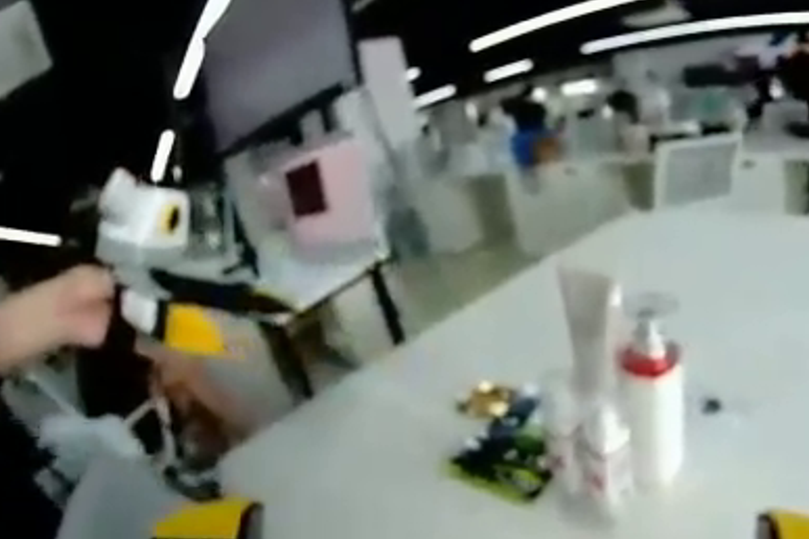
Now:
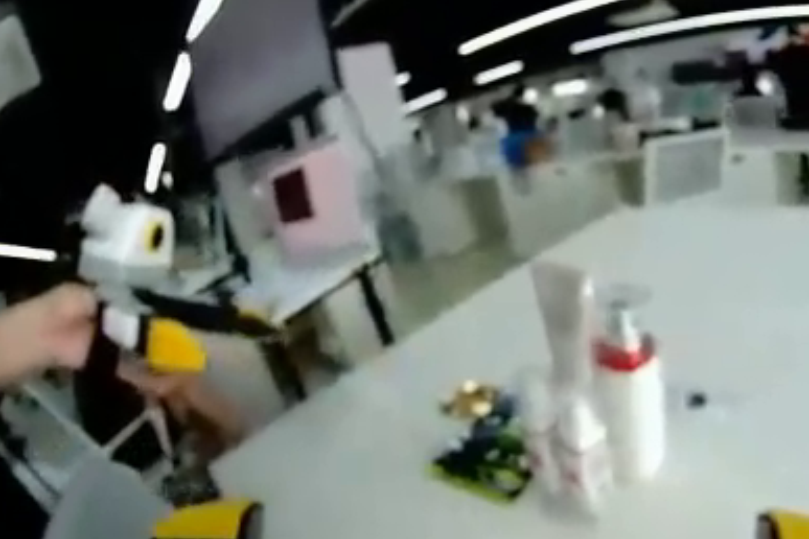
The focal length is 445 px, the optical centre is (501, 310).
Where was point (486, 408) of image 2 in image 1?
[502, 408]
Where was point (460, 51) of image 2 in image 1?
[471, 48]
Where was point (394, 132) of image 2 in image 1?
[405, 128]
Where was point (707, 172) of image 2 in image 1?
[717, 177]
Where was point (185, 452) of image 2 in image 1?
[187, 442]
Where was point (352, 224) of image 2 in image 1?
[364, 220]
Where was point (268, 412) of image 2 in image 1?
[275, 408]
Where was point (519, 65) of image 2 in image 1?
[529, 64]
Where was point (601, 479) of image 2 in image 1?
[622, 483]
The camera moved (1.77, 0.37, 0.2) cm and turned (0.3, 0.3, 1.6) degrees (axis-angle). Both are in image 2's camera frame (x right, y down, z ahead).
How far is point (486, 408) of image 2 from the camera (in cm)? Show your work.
Same point in image 1: (502, 408)
Lens distortion: small
With the camera's turn undone = (502, 408) rotated by (-0.3, -0.3, -1.6) degrees = (502, 410)
Shift in x = 502 - 486 = 16 px
Pixels from centre = 502 - 501 = 1 px
Depth = (focal length × move right - pixels from centre × move ahead) / shift = (445 × 1.77 - 1 × 0.2) / 16 = (787.65 - 0.2) / 16 = 787.45 / 16 = 49.2 cm
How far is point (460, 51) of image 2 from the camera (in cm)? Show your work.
Same point in image 1: (471, 48)
Lens distortion: too large to triangulate
Depth by eye ≈ 453.0 cm
